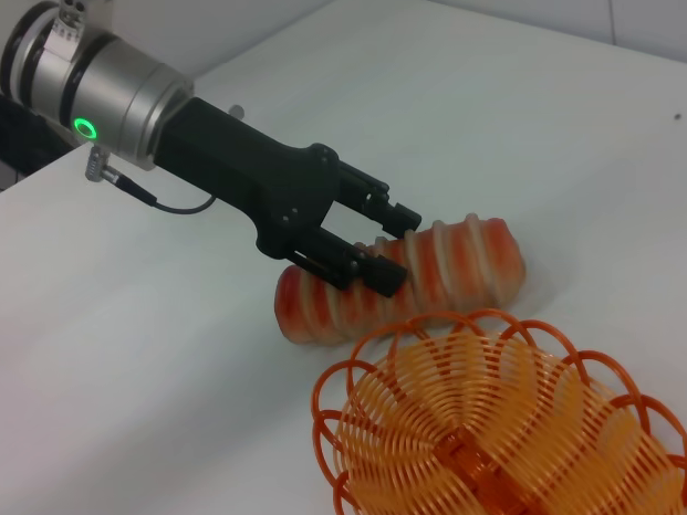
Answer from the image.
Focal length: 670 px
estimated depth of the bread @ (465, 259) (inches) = 14.6
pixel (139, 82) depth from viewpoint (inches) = 12.2
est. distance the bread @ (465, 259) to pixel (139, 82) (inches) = 7.5
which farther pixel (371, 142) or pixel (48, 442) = pixel (371, 142)
